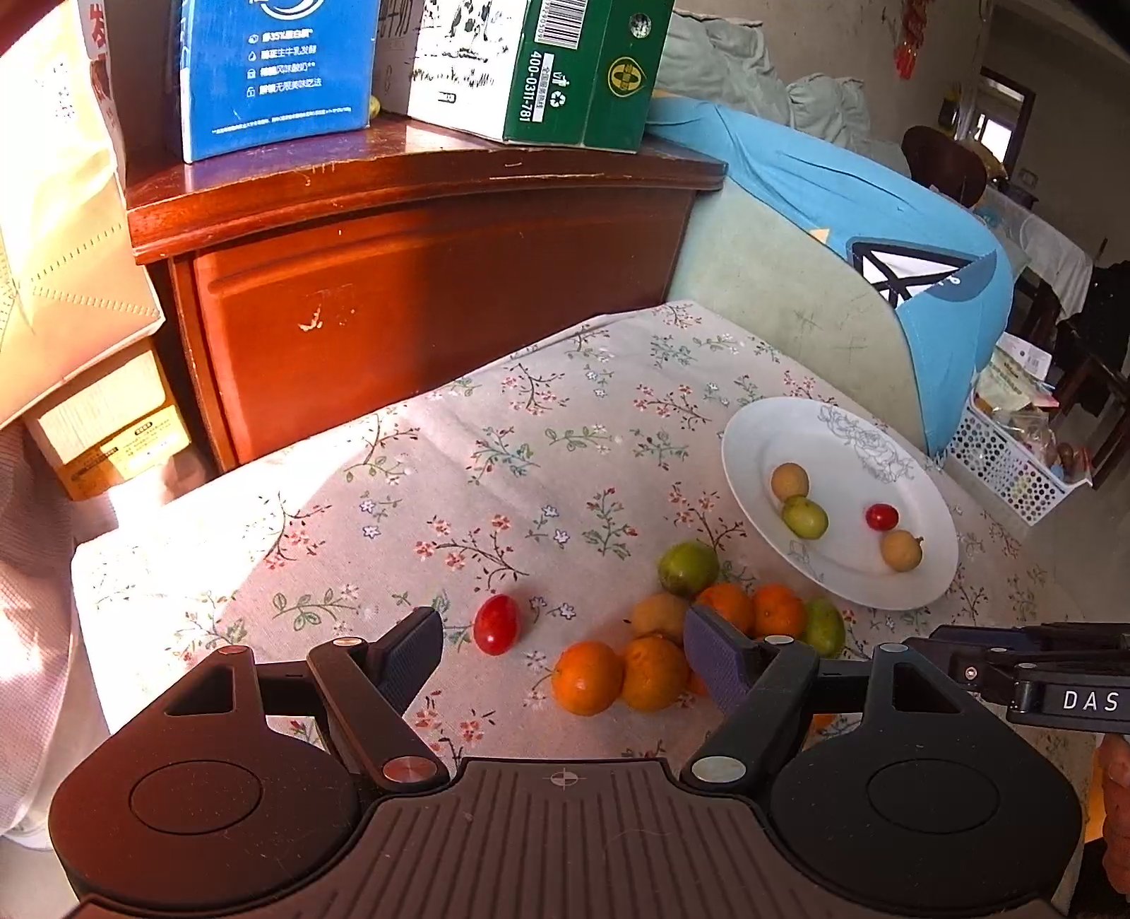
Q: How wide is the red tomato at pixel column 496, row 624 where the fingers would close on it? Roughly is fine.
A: 0.03 metres
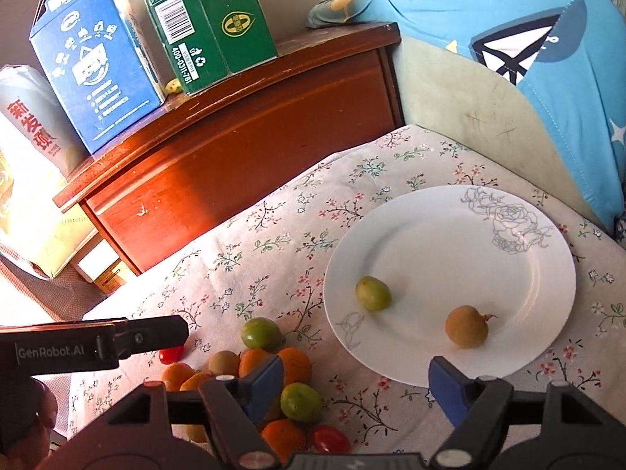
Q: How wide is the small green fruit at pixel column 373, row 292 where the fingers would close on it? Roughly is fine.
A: 0.03 metres
